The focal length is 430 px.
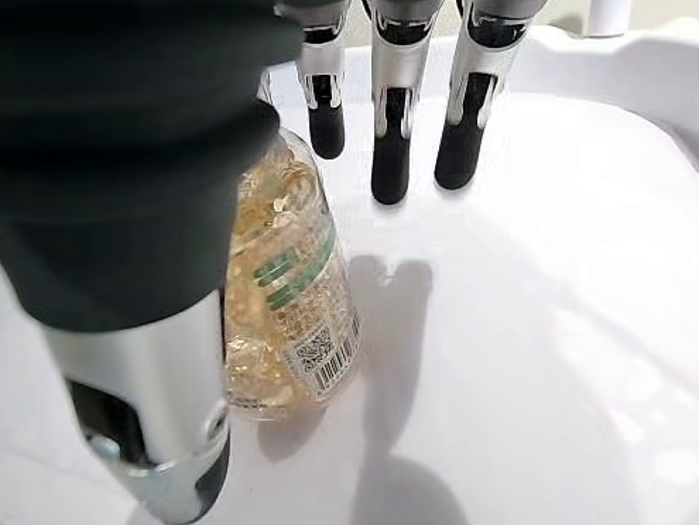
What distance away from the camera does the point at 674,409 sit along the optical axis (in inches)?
3.96

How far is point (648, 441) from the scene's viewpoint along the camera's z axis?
0.096 meters

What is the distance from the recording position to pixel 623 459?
9.4 centimetres

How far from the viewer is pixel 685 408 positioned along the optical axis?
0.100 m

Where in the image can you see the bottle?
[281,282]

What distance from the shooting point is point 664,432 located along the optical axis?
96 mm
